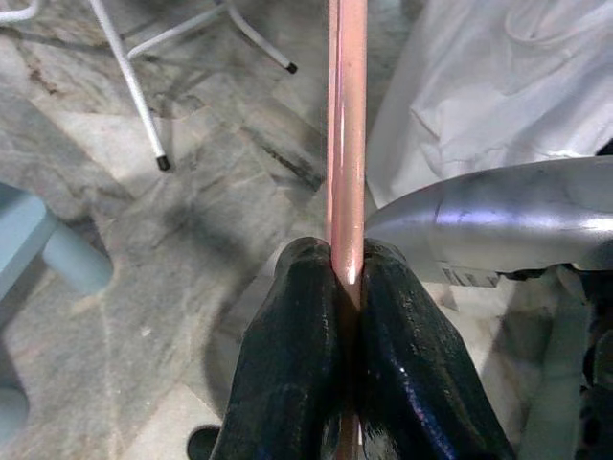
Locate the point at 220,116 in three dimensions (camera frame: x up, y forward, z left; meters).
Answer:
(0.288, 1.002, 0.228)

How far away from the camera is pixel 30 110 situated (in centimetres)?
88.3

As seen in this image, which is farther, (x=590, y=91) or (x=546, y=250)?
(x=590, y=91)

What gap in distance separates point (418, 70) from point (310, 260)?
0.83 metres

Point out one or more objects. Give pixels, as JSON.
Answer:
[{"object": "pink hanger", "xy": [345, 144]}]

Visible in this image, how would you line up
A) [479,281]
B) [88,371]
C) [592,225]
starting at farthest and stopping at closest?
[88,371]
[479,281]
[592,225]

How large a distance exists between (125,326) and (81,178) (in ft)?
1.13

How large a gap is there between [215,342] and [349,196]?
754 millimetres

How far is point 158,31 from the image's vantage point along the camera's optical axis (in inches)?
42.39

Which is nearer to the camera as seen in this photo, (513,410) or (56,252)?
(56,252)

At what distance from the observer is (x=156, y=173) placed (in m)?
0.89

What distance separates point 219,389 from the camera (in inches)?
29.06

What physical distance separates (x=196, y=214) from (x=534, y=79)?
69.4 centimetres

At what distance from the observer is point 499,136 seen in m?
0.66

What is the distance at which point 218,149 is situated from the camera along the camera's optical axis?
95.7 centimetres

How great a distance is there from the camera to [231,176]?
0.93m

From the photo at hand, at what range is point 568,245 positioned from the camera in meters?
0.29

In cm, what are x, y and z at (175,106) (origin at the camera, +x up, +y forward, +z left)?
(30.6, 97.8, 33.6)
